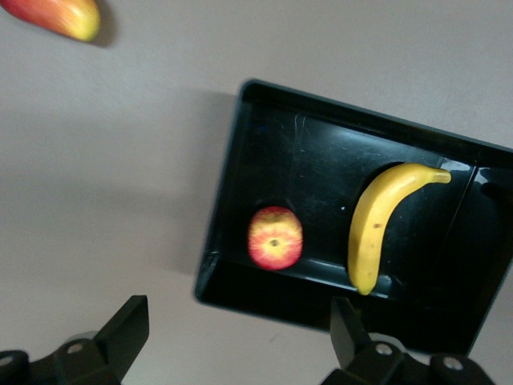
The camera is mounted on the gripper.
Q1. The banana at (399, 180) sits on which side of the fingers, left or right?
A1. right

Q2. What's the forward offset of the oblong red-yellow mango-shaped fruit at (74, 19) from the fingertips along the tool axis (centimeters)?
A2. 18.3cm

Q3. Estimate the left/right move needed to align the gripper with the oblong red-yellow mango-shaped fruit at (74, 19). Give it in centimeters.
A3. left 18.6cm

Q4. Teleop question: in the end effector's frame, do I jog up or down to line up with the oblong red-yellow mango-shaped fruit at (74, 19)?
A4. up

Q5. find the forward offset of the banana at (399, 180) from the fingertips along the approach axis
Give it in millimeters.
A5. 210mm

